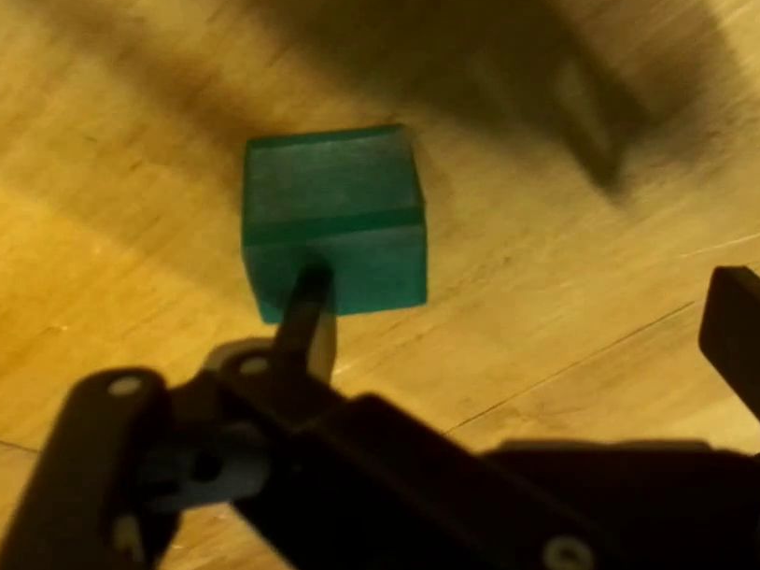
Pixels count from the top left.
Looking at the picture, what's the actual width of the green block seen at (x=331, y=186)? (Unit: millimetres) 39
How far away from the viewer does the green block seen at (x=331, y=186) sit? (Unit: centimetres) 15.2
